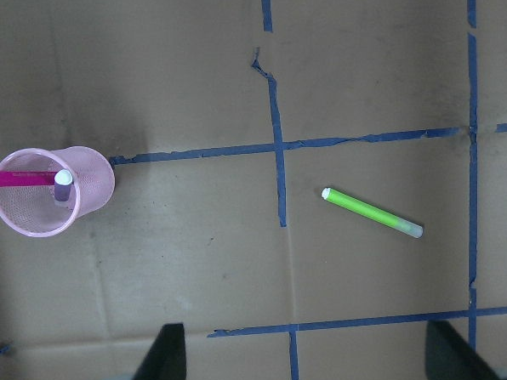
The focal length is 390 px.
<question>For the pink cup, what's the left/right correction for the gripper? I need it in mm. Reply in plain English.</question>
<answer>Best guess: 278 mm to the left.</answer>
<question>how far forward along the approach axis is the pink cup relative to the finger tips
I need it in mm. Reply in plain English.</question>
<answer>Around 269 mm forward.</answer>
